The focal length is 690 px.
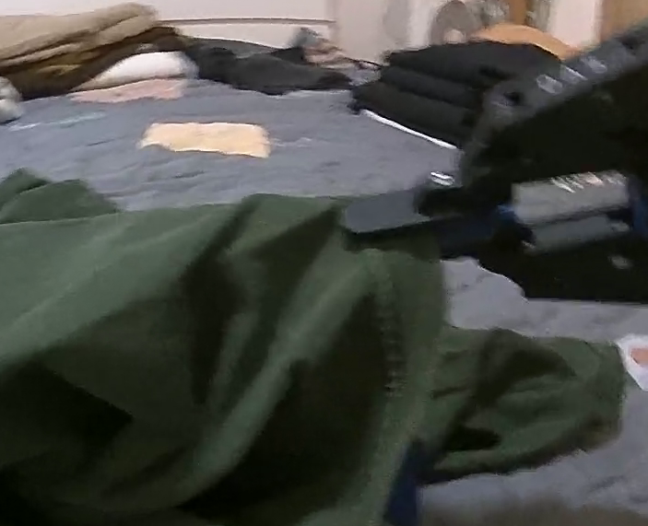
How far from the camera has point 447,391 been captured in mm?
382

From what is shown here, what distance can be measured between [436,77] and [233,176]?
47.2 cm

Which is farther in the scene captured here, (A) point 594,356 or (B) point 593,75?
(A) point 594,356

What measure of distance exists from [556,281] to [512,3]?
6.854 ft

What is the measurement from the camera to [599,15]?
1.85 meters

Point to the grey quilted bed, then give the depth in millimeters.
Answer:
(217, 148), 987 millimeters

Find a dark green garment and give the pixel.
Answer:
(50,370)

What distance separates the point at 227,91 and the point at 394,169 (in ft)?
2.18

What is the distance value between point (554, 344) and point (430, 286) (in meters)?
0.20

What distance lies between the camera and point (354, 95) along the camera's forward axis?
1.32 metres

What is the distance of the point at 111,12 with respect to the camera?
5.148 feet

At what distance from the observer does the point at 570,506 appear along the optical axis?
339 millimetres

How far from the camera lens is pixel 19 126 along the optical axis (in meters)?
1.14

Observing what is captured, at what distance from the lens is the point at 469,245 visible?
26.2 centimetres

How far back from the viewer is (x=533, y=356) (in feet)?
1.32

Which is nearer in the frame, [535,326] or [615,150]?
[615,150]

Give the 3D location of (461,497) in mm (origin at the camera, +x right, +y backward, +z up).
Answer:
(75, -343, -121)

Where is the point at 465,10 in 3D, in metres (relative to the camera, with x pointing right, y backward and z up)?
(0.460, -2.038, 0.805)

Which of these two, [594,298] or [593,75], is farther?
[594,298]
